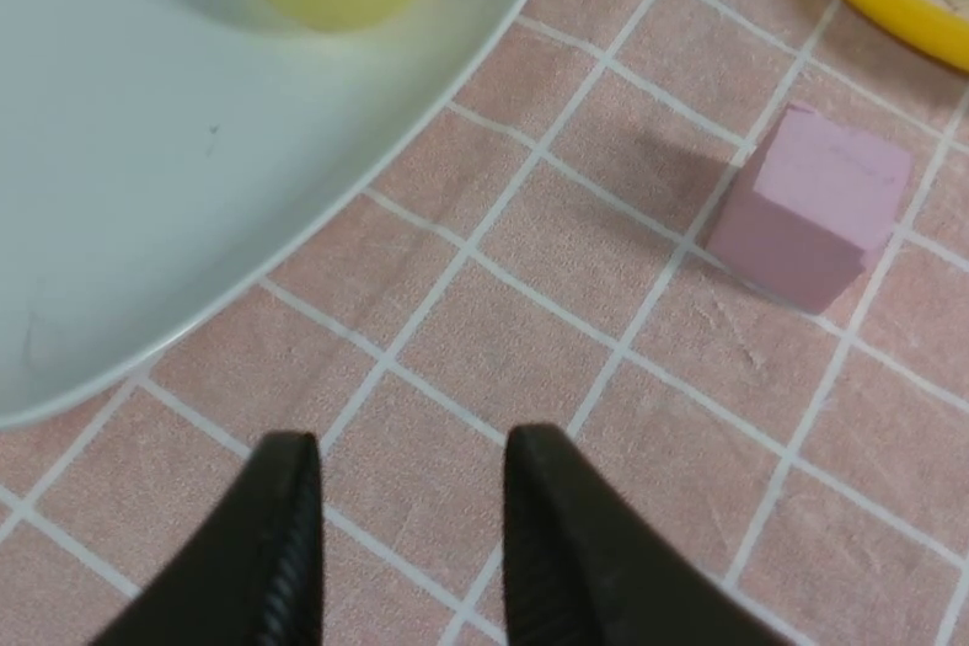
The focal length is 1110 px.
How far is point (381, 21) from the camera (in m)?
0.33
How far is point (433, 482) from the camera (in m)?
0.27
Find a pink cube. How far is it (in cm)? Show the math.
Position in the image: (809, 217)
Edge pixels: (771, 291), (852, 130)
Apparent size = √((852 − 771)² + (291 − 130)²) = 180 px
Physical size ≈ 4.7 cm
Depth = focal length × physical size / apparent size = 1110 × 4.7 / 180 = 29.0 cm
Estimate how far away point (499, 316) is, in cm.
29.2
